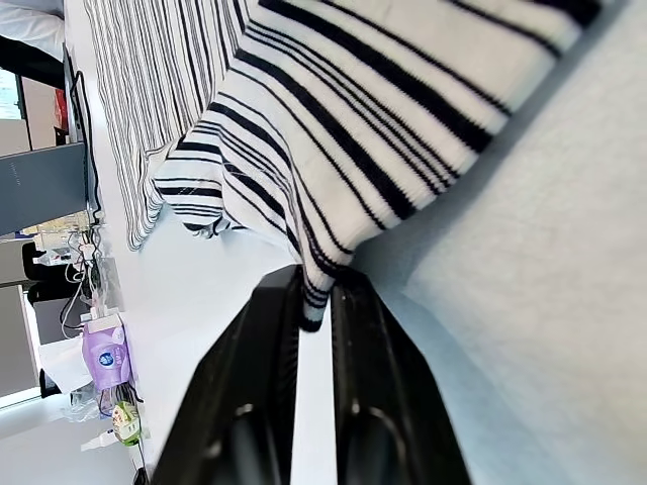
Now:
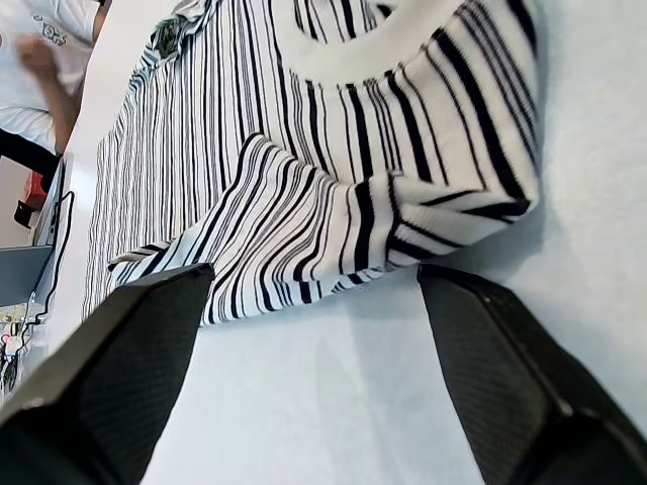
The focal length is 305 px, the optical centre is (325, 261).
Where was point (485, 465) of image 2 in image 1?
on the gripper
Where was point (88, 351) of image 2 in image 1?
on the gripper
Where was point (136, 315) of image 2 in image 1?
on the gripper
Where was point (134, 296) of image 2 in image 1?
on the gripper
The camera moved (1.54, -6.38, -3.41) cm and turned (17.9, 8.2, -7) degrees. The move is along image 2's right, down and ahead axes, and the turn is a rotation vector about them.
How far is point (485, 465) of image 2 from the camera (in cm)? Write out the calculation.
Match in image 1: it moves with the camera, so can't triangulate
Depth ≈ 6.5 cm
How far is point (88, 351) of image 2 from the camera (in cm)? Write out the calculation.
Match in image 1: it moves with the camera, so can't triangulate
Depth ≈ 5.3 cm
